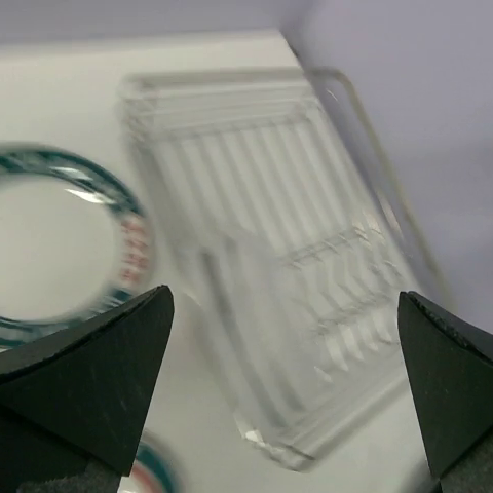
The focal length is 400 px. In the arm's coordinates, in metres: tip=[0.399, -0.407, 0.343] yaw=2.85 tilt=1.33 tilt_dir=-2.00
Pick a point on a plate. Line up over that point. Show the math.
Plate: at (63, 241)
Spot straight below the gripper: (140, 375)
Gap right in the image ≈ -0.097 m
Gap up in the image ≈ 0.122 m
Image right, in the arm's axes = (cos(yaw), sin(yaw)) = (cos(2.85), sin(2.85)) = (-0.958, 0.287)
Image up, in the arm's axes = (-sin(yaw), cos(yaw)) = (-0.287, -0.958)
Move = gap right × image right + gap up × image up = -0.097 × (-0.958, 0.287) + 0.122 × (-0.287, -0.958) = (0.058, -0.145) m
Goal = tip + move = (0.399, -0.407) + (0.058, -0.145) = (0.457, -0.552) m
Length of the move = √(0.058² + (-0.145)²) = 0.156 m
Lined up before moving (within 0.02 m)? 0.156 ≥ 0.02, so no
